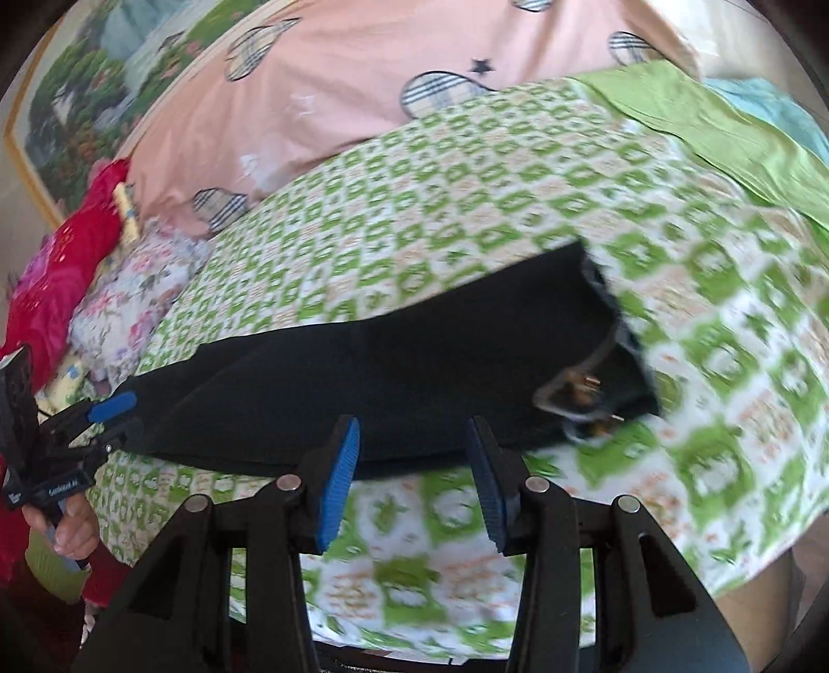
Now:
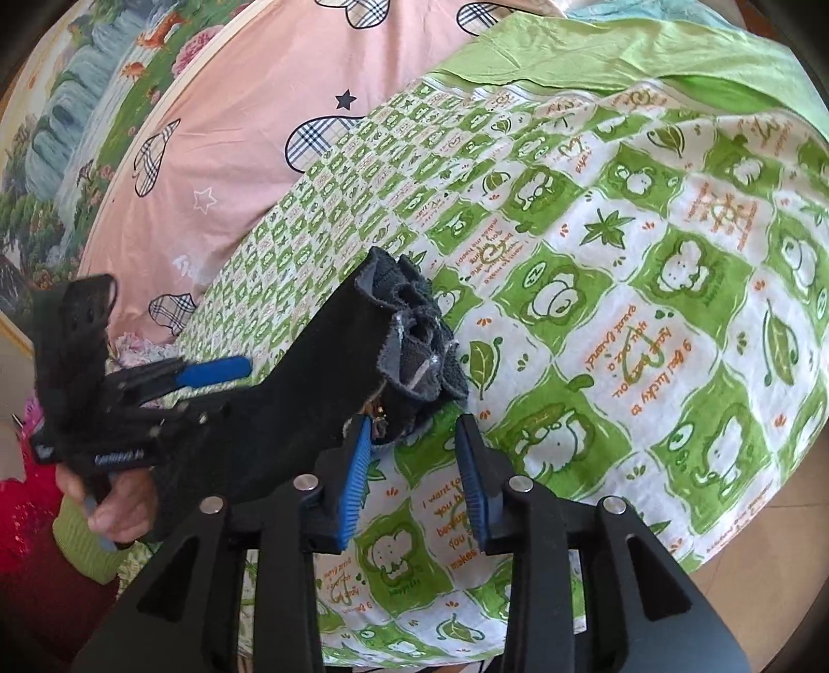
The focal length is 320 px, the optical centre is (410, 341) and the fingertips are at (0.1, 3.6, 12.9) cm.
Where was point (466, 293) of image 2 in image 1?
[653, 325]
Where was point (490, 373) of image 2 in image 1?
[676, 403]
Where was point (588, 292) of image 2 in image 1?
[746, 369]
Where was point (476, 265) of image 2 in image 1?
[660, 304]
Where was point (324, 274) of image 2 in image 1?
[445, 230]
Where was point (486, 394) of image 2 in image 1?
[672, 420]
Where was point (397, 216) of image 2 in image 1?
[555, 210]
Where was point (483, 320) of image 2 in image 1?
[668, 357]
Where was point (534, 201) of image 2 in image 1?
[711, 273]
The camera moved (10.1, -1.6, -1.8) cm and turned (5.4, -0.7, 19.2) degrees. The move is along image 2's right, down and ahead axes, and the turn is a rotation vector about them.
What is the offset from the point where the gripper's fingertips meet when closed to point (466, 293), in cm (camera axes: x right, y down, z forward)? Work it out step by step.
Same point in image 1: (653, 325)
Lens distortion: too large to triangulate
Depth by eye ≈ 15.7 cm
Right of the camera = (x - centre x) · depth / focal length = (466 - 410) · 15.7 / 320 = 2.7 cm
Down from the camera = (y - centre y) · depth / focal length = (293 - 341) · 15.7 / 320 = -2.4 cm
Offset = (right, down, depth) - fingertips = (2.7, -2.4, 15.7) - (0.1, 3.6, 12.9) = (2.6, -6.0, 2.8) cm
Between the fingers? no
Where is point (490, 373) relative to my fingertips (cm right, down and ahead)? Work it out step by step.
Same point in image 1: (676, 403)
Lens distortion: too large to triangulate
Depth by eye ≈ 12.5 cm
Right of the camera = (x - centre x) · depth / focal length = (490 - 410) · 12.5 / 320 = 3.1 cm
Down from the camera = (y - centre y) · depth / focal length = (373 - 341) · 12.5 / 320 = 1.2 cm
Offset = (right, down, depth) - fingertips = (3.1, 1.2, 12.5) - (0.1, 3.6, 12.9) = (3.0, -2.4, -0.4) cm
Between the fingers? no
